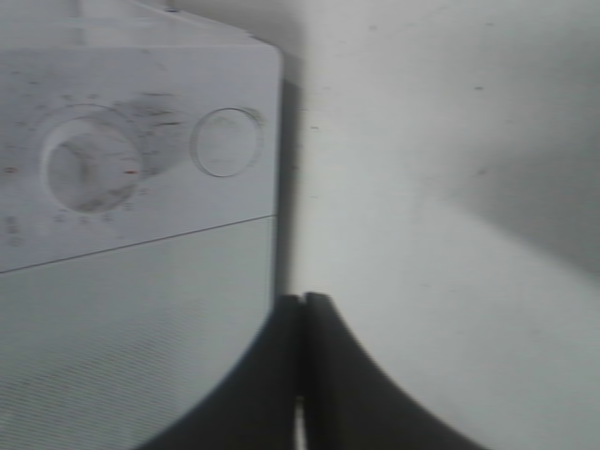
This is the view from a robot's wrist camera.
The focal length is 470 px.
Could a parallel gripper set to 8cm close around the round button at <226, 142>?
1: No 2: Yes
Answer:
2: Yes
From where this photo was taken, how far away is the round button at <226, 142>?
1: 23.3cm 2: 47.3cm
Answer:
1: 23.3cm
